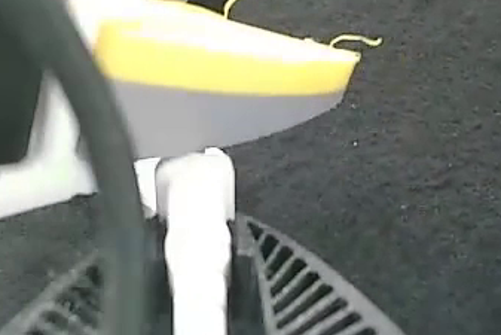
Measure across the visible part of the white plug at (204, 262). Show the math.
Physical size ~ 1.1 cm
Opposite edges: (166, 264), (230, 261)
Apparent size = sqrt((230 - 166)**2 + (264 - 261)**2) = 64 px
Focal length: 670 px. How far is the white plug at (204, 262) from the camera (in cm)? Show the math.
Distance = focal length * physical size / apparent size = 670 * 1.1 / 64 = 11.5 cm
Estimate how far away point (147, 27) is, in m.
0.108
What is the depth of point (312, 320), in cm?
10.0
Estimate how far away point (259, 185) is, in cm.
23.0
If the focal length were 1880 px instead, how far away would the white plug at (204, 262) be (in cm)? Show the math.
Distance = focal length * physical size / apparent size = 1880 * 1.1 / 64 = 32.3 cm
